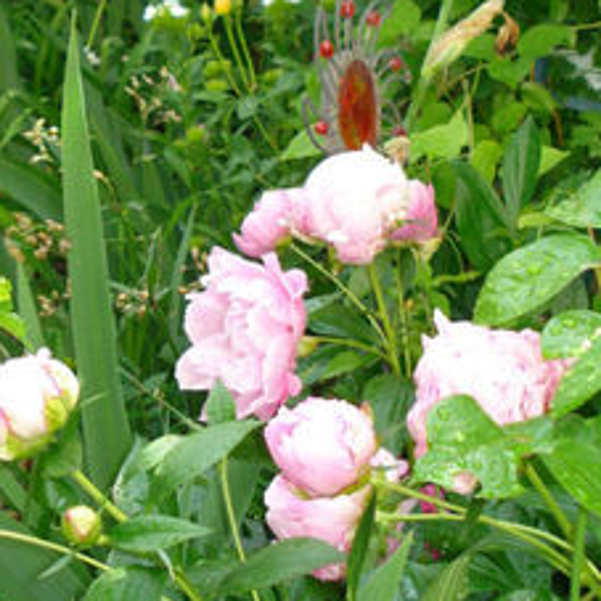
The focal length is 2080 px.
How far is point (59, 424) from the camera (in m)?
1.20
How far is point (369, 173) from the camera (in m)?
1.37
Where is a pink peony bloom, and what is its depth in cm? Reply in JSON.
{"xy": [244, 332], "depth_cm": 136.2}
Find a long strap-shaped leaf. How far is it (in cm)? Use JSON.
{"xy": [88, 287], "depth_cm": 158.9}
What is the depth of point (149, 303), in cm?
227.2
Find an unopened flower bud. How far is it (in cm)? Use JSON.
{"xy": [25, 406], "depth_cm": 118.8}
